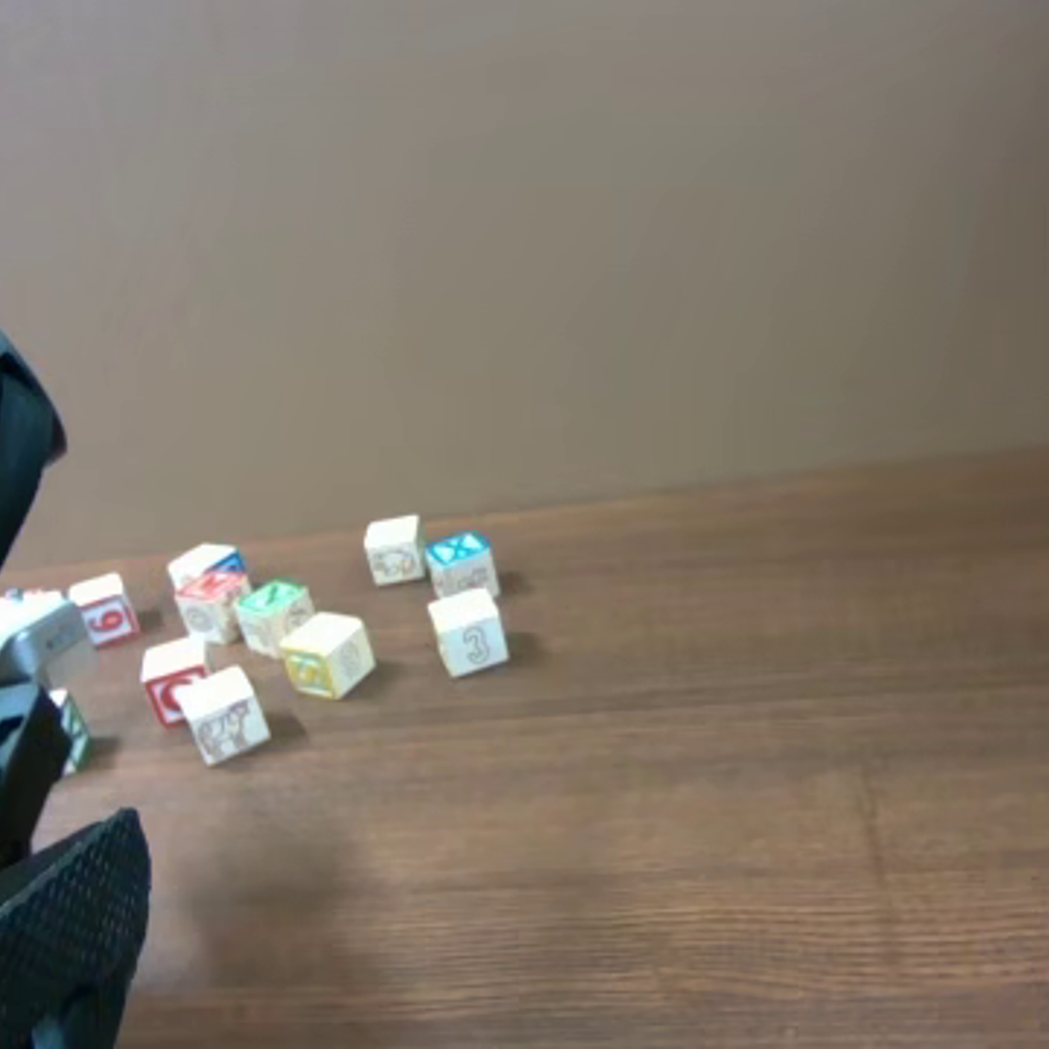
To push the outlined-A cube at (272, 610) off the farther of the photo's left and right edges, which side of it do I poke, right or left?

left

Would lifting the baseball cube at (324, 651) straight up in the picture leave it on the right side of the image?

no

